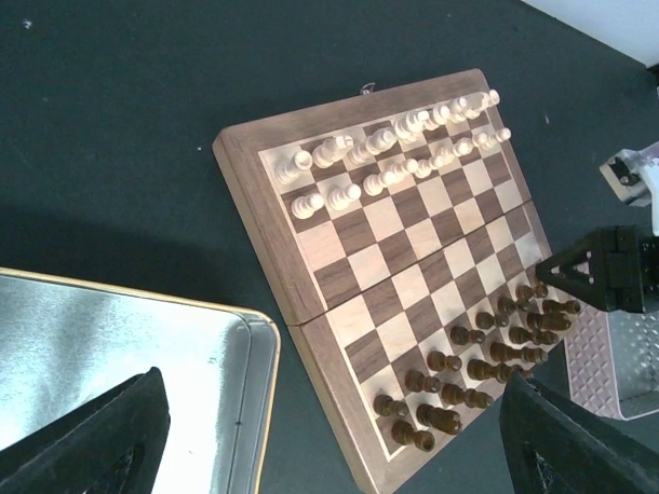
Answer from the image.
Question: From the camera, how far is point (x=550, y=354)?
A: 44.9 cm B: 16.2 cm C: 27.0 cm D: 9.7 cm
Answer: A: 44.9 cm

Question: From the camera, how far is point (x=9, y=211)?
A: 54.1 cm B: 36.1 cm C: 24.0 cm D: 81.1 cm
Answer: C: 24.0 cm

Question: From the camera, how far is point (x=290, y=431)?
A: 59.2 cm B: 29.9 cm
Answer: B: 29.9 cm

